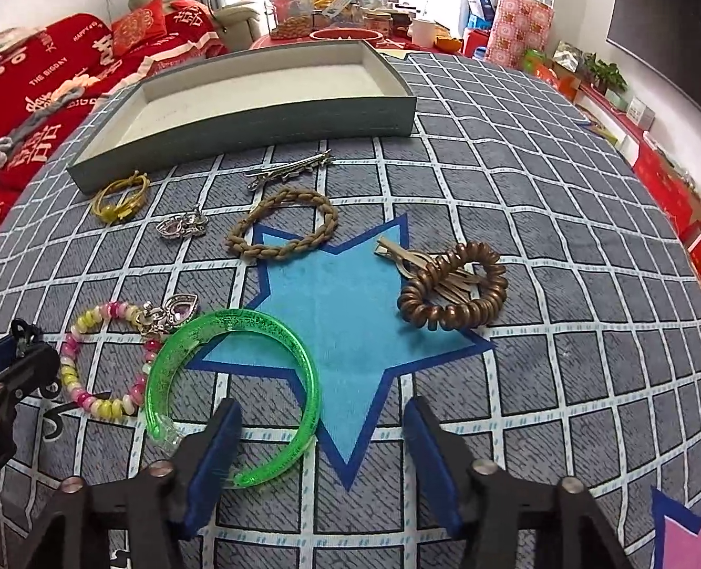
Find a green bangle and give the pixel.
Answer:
(235,374)

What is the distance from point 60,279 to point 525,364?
288 mm

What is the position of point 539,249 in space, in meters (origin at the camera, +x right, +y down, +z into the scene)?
(0.115, -0.024, 0.173)

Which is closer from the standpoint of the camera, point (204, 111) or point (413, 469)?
point (413, 469)

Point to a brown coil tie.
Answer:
(455, 290)

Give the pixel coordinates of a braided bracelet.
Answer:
(283,227)

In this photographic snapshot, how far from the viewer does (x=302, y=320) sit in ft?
0.473

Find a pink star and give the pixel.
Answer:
(691, 551)

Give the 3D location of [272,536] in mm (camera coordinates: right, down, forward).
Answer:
(-27, 93, 91)

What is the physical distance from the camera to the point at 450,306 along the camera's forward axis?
132 mm

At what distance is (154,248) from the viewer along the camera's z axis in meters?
0.169

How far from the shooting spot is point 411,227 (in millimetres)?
177

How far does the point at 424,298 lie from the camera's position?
0.151 meters

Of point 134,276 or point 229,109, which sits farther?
point 229,109

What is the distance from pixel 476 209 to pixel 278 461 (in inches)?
6.88

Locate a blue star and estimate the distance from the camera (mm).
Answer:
(355, 301), 150 mm

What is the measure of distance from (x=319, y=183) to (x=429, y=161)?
0.081 meters

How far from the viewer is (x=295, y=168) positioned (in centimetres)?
19.9

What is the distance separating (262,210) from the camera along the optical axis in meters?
0.176

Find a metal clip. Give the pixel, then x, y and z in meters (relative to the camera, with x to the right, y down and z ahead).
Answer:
(290, 167), at (-0.037, -0.076, 0.197)

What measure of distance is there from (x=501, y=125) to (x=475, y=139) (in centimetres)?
6.2

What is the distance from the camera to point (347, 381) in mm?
128
